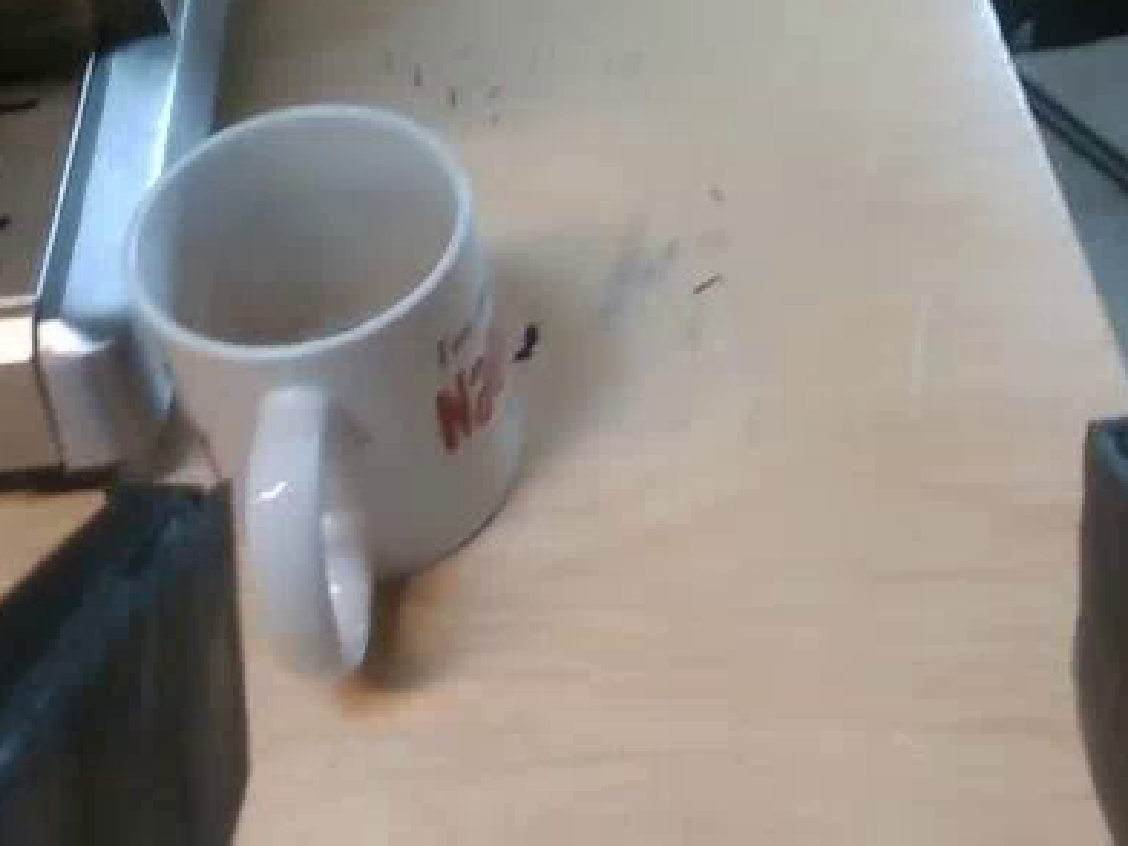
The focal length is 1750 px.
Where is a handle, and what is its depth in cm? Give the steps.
Location: (312, 565)
Endpoints: (282, 390), (329, 674)
Apparent size = √((329 − 282)² + (674 − 390)²) = 288 px
Actual size ≈ 6.5 cm
Distance from the camera = focal length × actual size ÷ apparent size = 1750 × 6.5 ÷ 288 = 39.5 cm
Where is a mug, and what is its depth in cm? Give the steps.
Location: (312, 286)
Endpoints: (246, 121), (431, 561)
Apparent size = √((431 − 246)² + (561 − 121)²) = 477 px
Actual size ≈ 12.2 cm
Distance from the camera = focal length × actual size ÷ apparent size = 1750 × 12.2 ÷ 477 = 44.8 cm
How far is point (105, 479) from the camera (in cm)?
48.8
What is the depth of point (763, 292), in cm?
51.6
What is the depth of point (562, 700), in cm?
42.7
